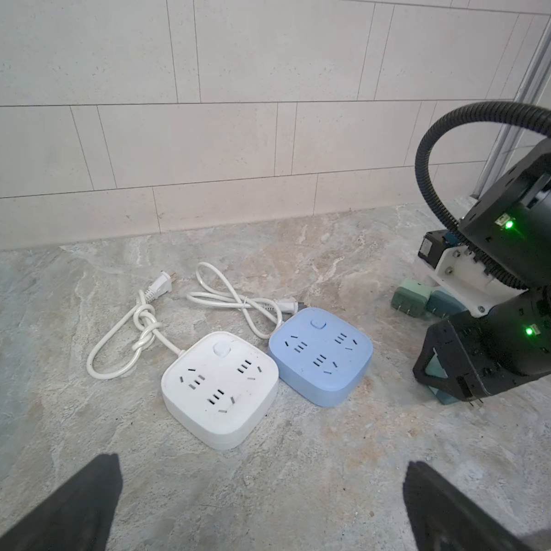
Question: If the robot exchanged the positions of the blue power strip and the white square socket block seen at (221, 381), would the blue power strip appear on the left or right of the white square socket block seen at (221, 381)?
Answer: left

Question: If the blue power strip were nudged slightly to the right in the image, would the gap between it and the white square socket block seen at (221, 381) in the photo shrink?
Answer: no

